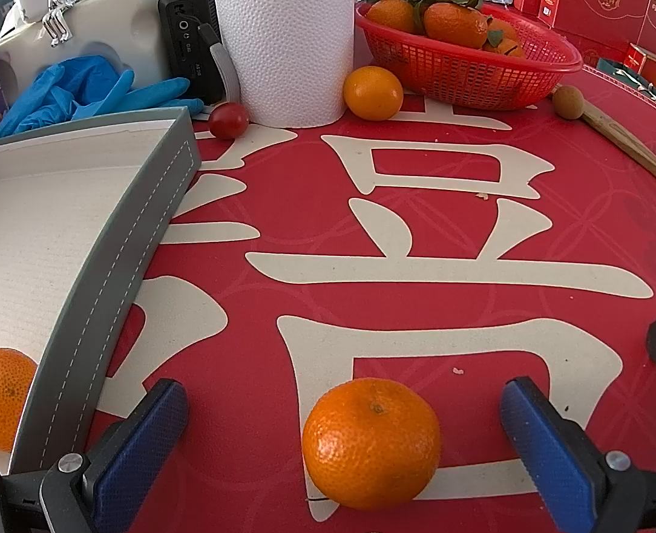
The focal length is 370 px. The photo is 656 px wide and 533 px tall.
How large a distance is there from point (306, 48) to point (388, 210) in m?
0.096

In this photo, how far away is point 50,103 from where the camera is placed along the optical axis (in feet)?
0.587

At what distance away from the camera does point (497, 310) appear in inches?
4.96

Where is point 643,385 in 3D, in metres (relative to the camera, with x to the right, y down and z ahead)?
(0.123, 0.046, 0.101)

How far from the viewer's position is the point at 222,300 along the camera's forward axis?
133 mm

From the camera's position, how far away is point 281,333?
124 millimetres

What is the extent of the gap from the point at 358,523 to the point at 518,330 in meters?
0.085

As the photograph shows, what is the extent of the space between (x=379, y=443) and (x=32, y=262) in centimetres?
18.2

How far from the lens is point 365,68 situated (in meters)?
0.186

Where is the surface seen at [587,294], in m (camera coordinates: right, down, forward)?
(0.108, 0.011, 0.128)

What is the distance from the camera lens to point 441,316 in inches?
4.95

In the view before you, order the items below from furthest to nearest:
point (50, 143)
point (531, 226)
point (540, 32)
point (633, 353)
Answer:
1. point (540, 32)
2. point (50, 143)
3. point (531, 226)
4. point (633, 353)

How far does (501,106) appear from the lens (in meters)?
0.203

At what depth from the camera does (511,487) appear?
8.8 cm

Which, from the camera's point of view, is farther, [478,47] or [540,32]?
[540,32]

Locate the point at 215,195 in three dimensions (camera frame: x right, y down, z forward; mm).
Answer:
(-54, -34, 170)

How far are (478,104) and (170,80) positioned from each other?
19.3 cm

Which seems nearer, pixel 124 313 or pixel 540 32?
pixel 124 313

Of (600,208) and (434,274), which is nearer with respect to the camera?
(434,274)

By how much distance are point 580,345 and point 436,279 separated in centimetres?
6.3

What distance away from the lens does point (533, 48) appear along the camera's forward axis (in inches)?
9.09

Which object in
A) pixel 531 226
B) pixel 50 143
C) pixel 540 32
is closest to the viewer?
pixel 531 226

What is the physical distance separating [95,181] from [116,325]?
10.8 centimetres
